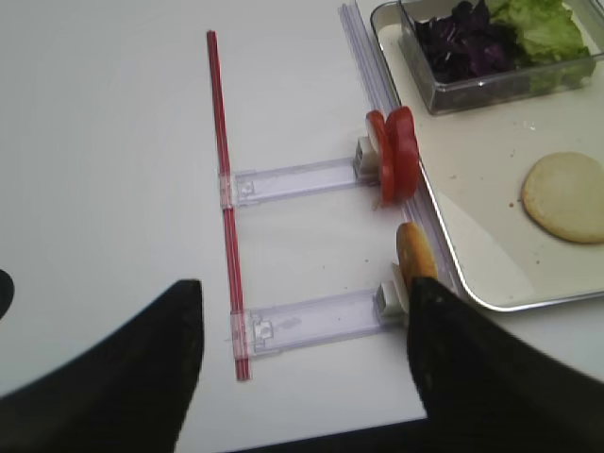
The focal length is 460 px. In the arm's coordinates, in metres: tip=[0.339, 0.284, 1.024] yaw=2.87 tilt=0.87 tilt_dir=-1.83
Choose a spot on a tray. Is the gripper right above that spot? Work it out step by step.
Tray: pixel (478, 151)
Where the gripper would land: (308, 407)
Gap right in the image ~ 0.171 m
Gap up in the image ~ 0.226 m
Image right, in the arm's axes = (cos(yaw), sin(yaw)) = (cos(2.87), sin(2.87)) = (-0.963, 0.268)
Image up, in the arm's axes = (-sin(yaw), cos(yaw)) = (-0.268, -0.963)
Move = gap right * image right + gap up * image up = 0.171 * (-0.963, 0.268) + 0.226 * (-0.268, -0.963) = (-0.225, -0.172) m
Goal = tip + move = (0.339, 0.284) + (-0.225, -0.172) = (0.114, 0.112) m
Distance to move = sqrt((-0.225)**2 + (-0.172)**2) = 0.283 m
Lined up (within 0.02 m)? 0.283 >= 0.02, so no
